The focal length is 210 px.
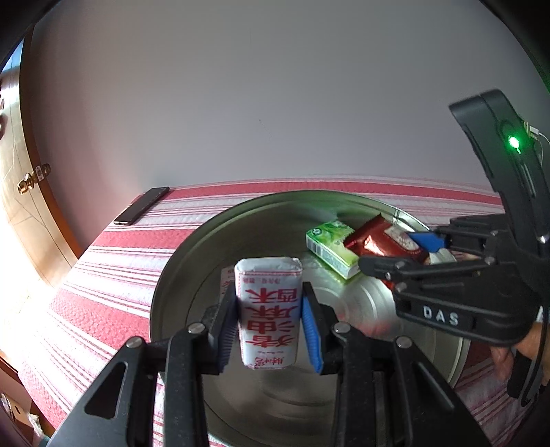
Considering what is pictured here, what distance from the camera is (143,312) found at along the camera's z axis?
20.3 cm

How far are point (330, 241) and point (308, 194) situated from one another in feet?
0.213

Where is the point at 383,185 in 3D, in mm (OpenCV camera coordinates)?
(248, -107, 400)

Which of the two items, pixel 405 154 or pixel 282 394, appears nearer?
pixel 282 394

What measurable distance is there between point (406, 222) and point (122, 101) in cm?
62.6

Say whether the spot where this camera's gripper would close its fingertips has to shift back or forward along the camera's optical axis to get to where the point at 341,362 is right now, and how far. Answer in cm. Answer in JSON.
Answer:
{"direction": "back", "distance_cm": 7.1}

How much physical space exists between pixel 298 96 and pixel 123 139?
1.466ft

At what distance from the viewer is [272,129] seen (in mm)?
402

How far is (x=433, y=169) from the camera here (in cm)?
40.3

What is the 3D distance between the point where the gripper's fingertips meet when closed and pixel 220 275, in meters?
0.098

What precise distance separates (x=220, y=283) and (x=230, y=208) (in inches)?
3.27

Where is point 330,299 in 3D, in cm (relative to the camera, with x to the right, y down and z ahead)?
(6.2, 6.4, 19.8)

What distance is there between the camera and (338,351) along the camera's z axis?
0.064 m

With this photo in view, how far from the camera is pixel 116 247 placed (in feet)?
1.028

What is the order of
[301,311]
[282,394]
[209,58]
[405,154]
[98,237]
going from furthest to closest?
[405,154]
[98,237]
[209,58]
[282,394]
[301,311]

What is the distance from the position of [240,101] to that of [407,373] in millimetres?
464

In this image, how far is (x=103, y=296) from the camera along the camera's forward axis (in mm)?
222

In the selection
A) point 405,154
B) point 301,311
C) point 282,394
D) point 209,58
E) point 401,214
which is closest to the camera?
point 301,311

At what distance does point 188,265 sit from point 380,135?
1.477ft

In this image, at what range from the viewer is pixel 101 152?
1.421 ft

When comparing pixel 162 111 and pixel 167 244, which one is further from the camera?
pixel 162 111

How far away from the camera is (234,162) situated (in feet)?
1.489

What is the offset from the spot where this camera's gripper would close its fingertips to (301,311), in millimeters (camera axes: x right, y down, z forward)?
(17, 4, -29)

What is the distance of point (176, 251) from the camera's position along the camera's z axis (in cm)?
18.1

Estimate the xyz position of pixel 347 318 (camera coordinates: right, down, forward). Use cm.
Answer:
(7.4, 7.9, 17.8)

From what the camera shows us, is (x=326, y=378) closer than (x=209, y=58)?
Yes

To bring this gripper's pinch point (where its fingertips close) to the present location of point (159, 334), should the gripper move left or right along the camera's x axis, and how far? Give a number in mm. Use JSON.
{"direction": "left", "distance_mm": 78}
